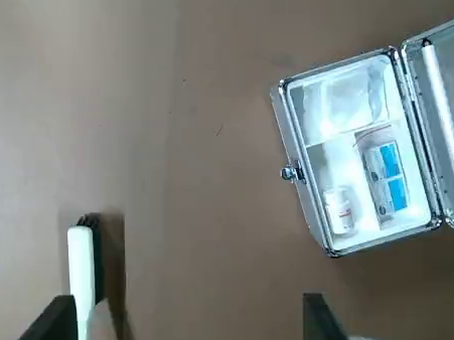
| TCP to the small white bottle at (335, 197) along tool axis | 36.5 centimetres |
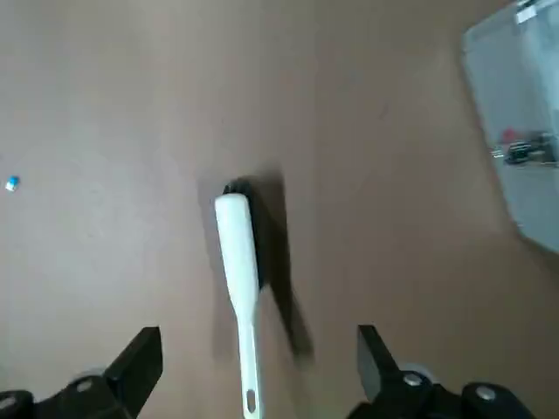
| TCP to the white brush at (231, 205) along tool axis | 22.5 centimetres |
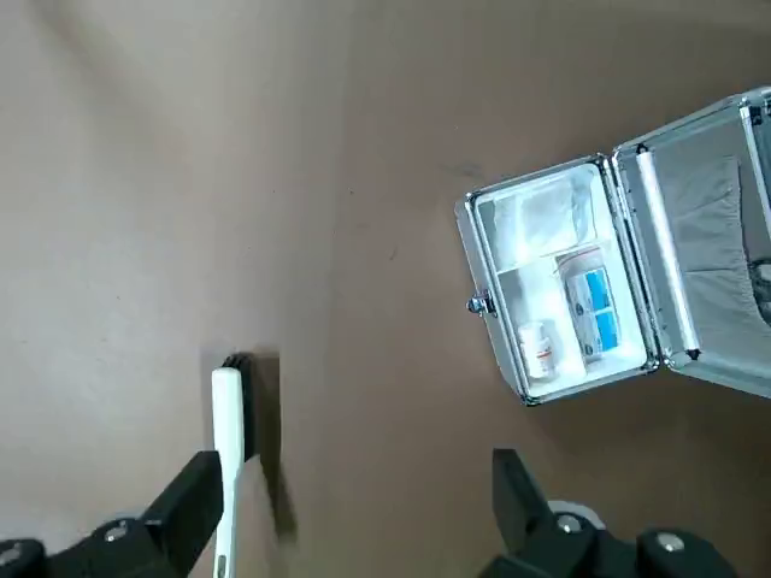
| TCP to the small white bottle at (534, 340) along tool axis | 36.3 centimetres |
